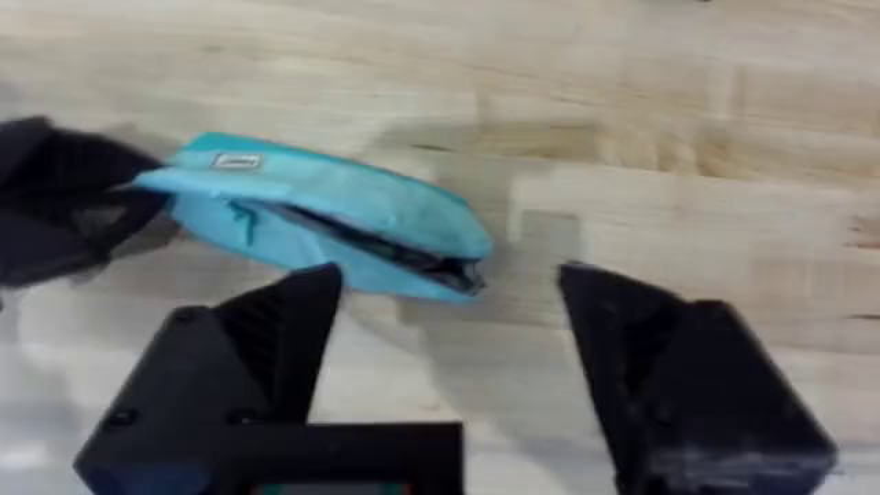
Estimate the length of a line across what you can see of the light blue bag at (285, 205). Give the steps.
True size ≈ 20.4 cm
Edges: (159, 169), (479, 260)
Size in the image = sqrt((479 - 159)^2 + (260 - 169)^2) = 333 px
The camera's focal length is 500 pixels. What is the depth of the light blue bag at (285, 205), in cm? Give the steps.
Distance = focal length * true size / size in the image = 500 * 20.4 / 333 = 30.6 cm
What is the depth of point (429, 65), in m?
0.38
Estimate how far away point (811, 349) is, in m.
0.43
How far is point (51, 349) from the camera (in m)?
0.38
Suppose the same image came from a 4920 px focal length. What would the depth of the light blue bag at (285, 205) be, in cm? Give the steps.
Distance = focal length * true size / size in the image = 4920 * 20.4 / 333 = 301.4 cm
